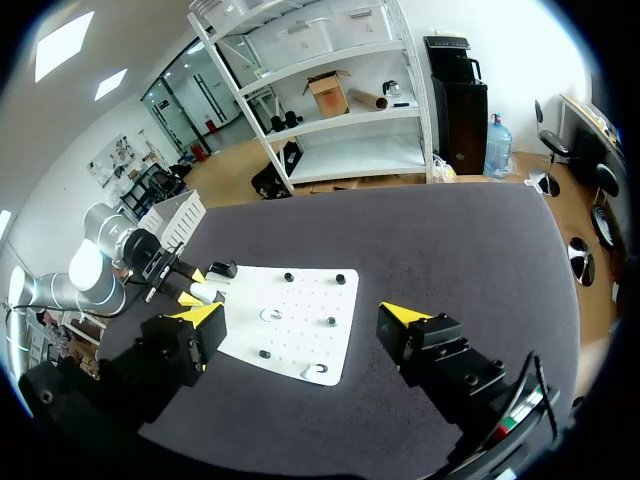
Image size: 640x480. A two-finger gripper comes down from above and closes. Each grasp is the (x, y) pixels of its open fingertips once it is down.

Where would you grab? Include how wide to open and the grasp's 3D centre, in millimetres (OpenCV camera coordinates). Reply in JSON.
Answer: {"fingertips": [[223, 286], [235, 258]], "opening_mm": 59, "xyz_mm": [-142, 71, 365]}

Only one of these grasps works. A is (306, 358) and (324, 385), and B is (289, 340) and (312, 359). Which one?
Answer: A

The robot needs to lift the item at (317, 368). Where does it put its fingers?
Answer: [[307, 363], [324, 382]]

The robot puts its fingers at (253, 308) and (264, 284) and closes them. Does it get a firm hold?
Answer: No

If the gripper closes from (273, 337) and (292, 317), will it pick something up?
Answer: No

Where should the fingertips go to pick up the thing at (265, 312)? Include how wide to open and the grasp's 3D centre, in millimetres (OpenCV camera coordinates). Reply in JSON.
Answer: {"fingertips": [[269, 331], [279, 304]], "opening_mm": 42, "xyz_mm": [-46, 117, 273]}

